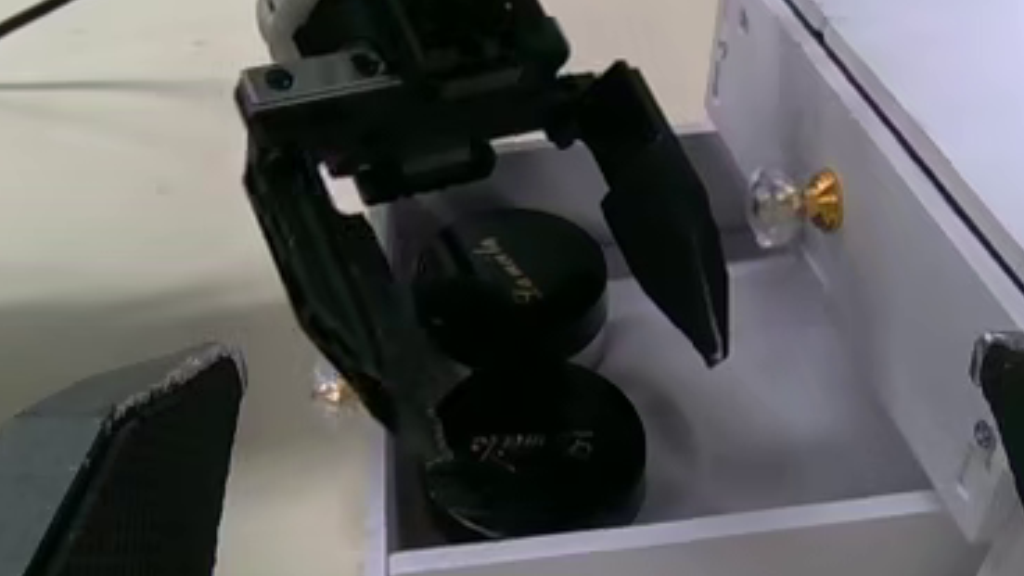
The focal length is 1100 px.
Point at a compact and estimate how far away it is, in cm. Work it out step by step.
Position in the image: (549, 438)
Endpoints: (453, 458), (644, 442)
Span in pixels = sqrt((644 - 453)^2 + (458 - 442)^2) = 192 px
Physical span ≈ 4.4 cm
Depth = focal length * physical span / span in pixels = 1100 * 4.4 / 192 = 25.2 cm
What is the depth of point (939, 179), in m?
0.201
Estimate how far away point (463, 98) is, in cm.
24.0
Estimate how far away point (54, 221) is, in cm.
37.9
